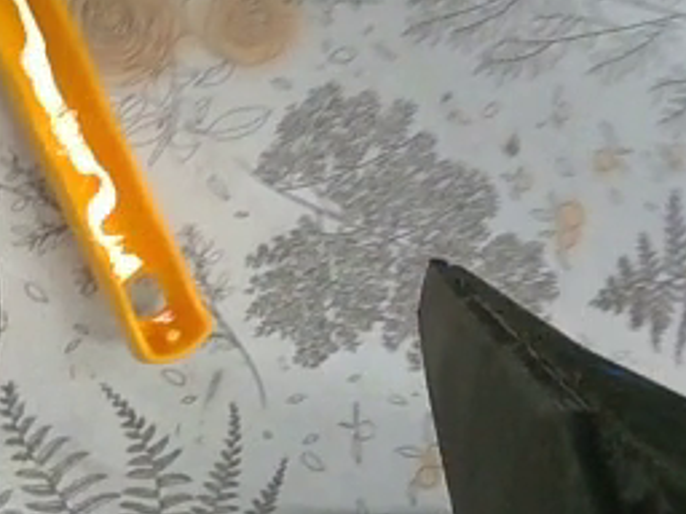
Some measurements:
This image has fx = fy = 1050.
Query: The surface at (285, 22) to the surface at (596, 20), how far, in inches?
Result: 4.7 inches
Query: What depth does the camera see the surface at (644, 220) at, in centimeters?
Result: Maybe 40.1 centimeters.
